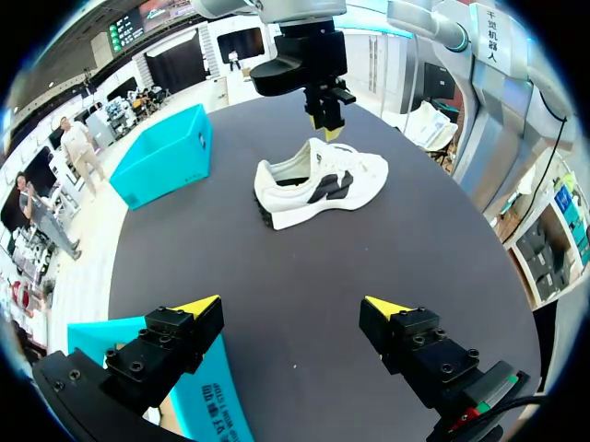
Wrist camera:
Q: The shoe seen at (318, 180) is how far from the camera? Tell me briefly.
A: The shoe seen at (318, 180) is at a depth of 31 cm.
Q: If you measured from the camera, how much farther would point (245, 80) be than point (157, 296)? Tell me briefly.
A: From the viewpoint, point (245, 80) is farther than point (157, 296) by approximately 399 cm.
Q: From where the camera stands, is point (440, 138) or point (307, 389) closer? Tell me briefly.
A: Of point (440, 138) and point (307, 389), the one in front from the camera's view is point (307, 389).
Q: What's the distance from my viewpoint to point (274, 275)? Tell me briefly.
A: Along the camera's viewing axis, point (274, 275) is 31 cm out.
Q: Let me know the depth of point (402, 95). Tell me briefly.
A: The estimated depth of point (402, 95) from the camera is 140 cm.
